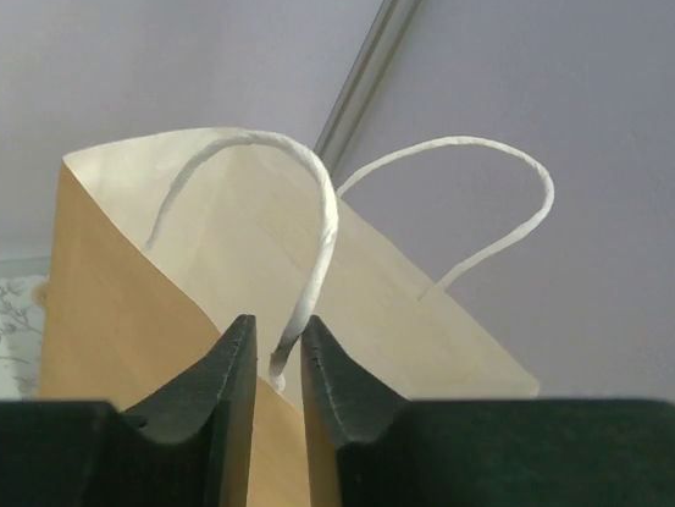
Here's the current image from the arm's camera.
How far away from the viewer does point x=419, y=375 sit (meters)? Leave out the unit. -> 0.276
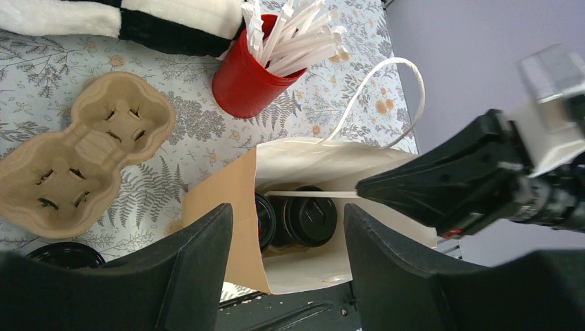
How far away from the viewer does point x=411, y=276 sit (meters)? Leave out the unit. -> 0.066
